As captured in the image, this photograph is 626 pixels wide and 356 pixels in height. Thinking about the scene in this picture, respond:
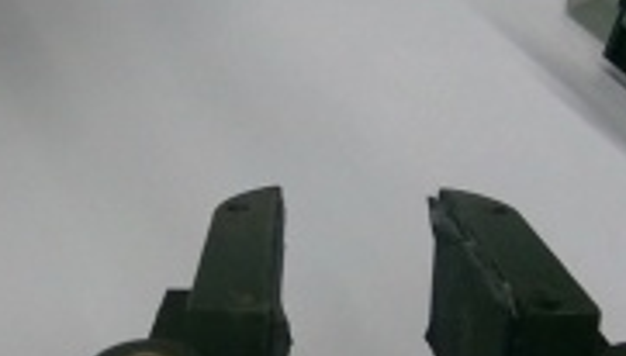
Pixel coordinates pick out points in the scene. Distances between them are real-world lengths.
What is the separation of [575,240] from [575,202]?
1.1cm

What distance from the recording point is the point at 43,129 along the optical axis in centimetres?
20.1

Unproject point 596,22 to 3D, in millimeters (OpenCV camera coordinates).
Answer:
(81, -44, 217)

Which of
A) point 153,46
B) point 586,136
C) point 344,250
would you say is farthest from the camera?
point 153,46

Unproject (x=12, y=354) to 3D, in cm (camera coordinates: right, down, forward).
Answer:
(-6.6, 3.9, 16.2)

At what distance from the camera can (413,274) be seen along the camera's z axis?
172mm

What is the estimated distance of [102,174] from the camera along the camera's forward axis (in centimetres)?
19.1

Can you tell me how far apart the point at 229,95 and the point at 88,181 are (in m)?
0.04

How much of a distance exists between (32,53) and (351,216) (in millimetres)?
108

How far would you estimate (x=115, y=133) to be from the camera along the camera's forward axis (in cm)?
20.0

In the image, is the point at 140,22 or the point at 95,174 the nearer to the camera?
the point at 95,174

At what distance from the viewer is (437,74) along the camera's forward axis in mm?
212

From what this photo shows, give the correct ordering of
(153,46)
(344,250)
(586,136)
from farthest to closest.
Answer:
(153,46) → (586,136) → (344,250)

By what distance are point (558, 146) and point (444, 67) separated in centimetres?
3.9

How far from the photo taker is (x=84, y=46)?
0.723ft

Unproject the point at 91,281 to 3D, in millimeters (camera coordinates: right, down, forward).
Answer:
(-51, 24, 172)

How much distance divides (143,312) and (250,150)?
5.2cm

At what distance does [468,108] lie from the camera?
8.01 inches

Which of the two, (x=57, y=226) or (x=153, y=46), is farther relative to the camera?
(x=153, y=46)

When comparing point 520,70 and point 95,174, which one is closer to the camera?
point 95,174

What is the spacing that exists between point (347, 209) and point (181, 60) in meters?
0.07

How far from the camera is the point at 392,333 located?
164mm

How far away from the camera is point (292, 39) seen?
221 mm
